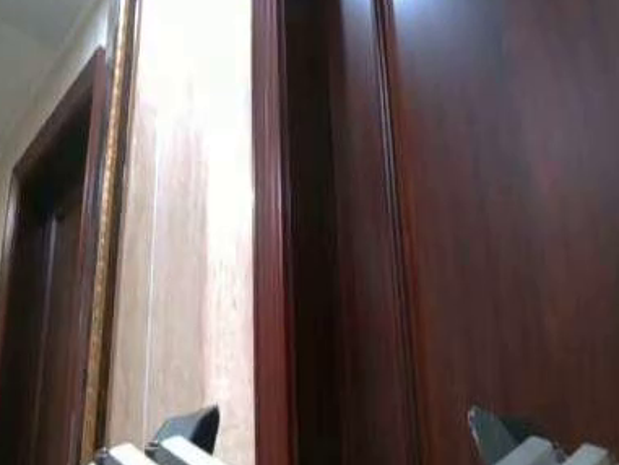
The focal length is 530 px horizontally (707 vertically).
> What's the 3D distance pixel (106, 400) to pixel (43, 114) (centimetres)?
106.8 cm
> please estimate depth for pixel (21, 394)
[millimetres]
1650 mm
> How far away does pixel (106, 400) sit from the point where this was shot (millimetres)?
955 mm
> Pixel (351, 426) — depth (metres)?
0.769 m
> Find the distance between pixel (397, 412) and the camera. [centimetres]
72.3 cm
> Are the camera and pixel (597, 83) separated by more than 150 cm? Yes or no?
no
